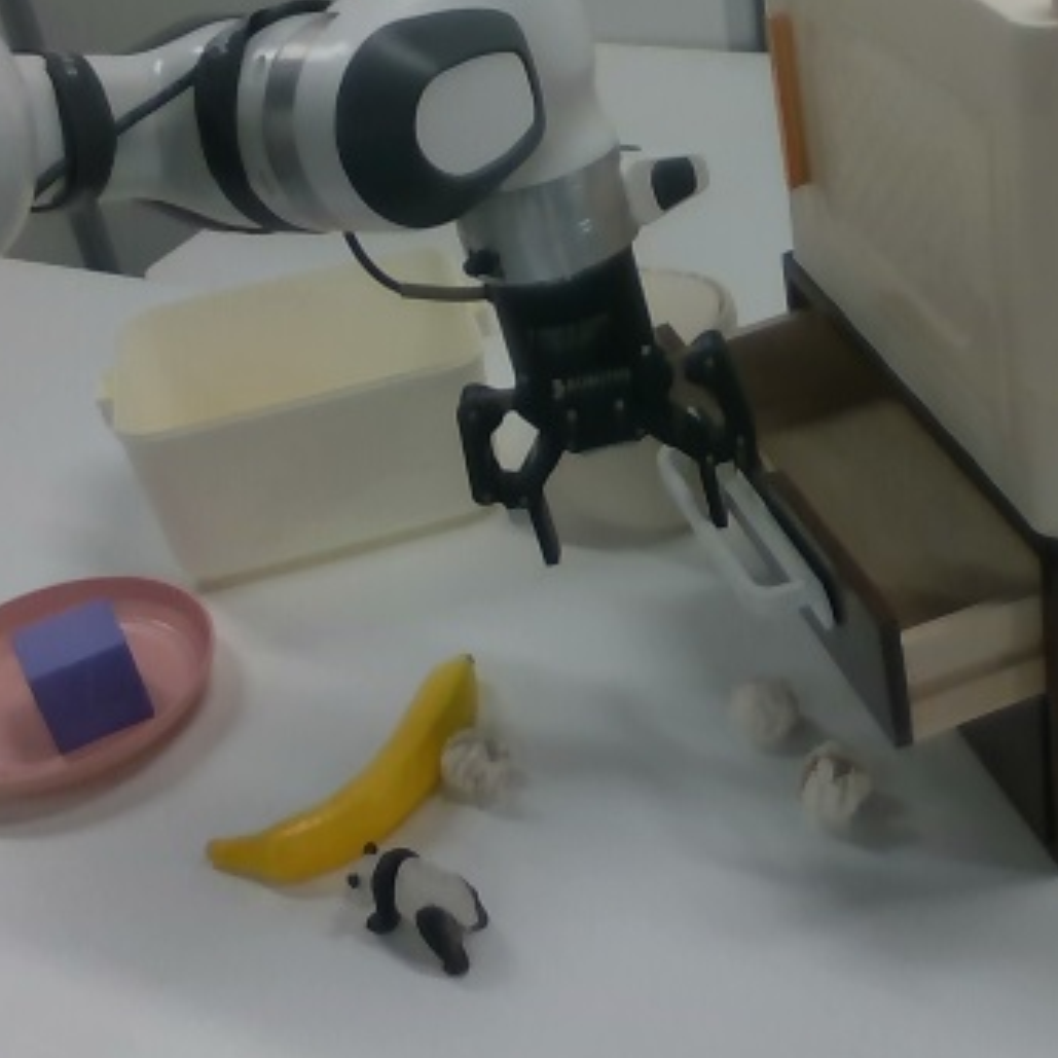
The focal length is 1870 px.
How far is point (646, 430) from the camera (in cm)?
95.5
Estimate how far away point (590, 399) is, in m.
0.95
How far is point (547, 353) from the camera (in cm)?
91.4
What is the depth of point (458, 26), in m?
0.80
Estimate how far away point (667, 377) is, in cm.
94.9
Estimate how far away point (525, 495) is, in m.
0.97
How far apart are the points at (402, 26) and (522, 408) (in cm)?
23.3
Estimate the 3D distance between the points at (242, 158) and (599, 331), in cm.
19.3
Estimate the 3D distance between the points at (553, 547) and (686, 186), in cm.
20.4
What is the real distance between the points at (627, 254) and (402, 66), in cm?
18.7
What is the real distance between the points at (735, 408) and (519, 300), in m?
0.13
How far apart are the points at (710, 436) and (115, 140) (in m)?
0.33
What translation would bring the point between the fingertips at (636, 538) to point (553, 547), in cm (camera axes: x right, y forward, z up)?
-4.4, -1.1, -0.4
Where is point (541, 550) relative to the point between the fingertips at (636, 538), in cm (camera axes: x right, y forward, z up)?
-5.1, -0.6, -0.6
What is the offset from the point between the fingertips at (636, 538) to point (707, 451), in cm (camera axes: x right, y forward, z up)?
3.8, -3.7, 4.6
